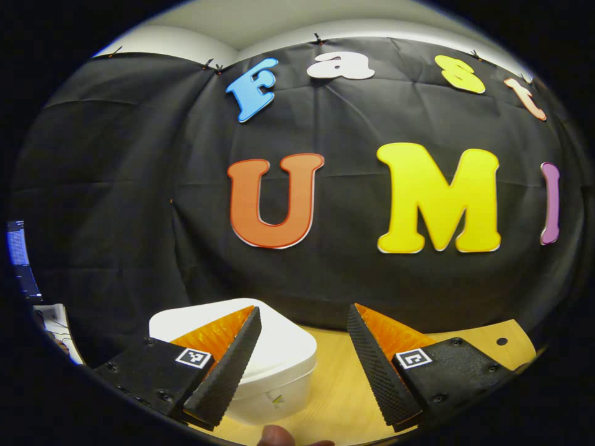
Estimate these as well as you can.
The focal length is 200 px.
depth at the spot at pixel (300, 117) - 510 millimetres
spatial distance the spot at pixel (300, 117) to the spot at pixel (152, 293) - 877 millimetres
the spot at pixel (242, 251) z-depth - 574 millimetres
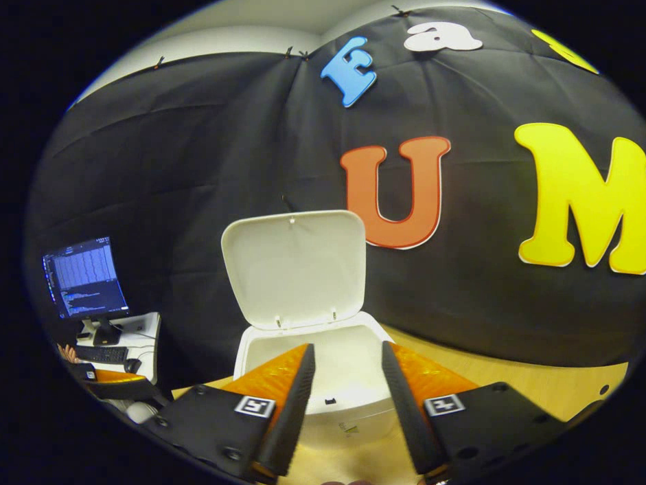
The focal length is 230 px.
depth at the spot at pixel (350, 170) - 617 millimetres
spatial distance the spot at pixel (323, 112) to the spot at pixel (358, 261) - 684 millimetres
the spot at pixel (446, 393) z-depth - 63 millimetres
